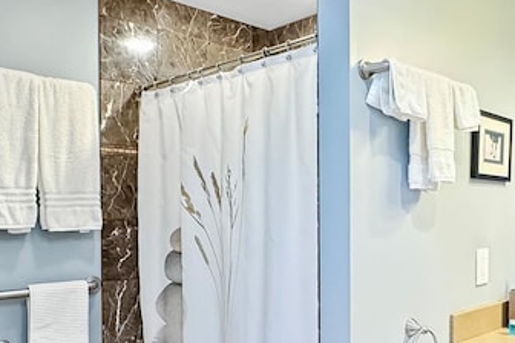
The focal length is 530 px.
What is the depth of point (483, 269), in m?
1.978
